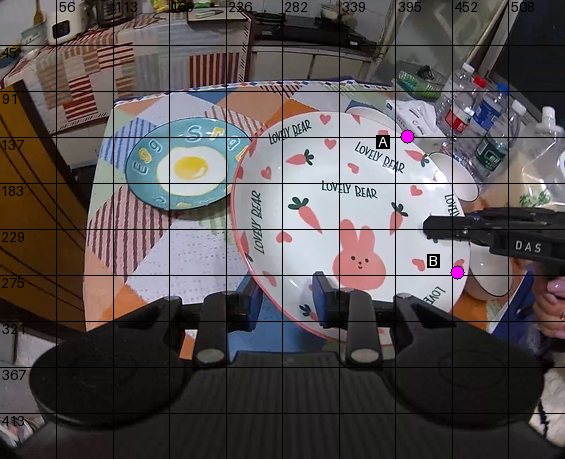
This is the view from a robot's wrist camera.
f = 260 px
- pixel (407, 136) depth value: 0.50 m
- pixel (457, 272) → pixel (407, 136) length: 0.41 m
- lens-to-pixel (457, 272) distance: 0.17 m
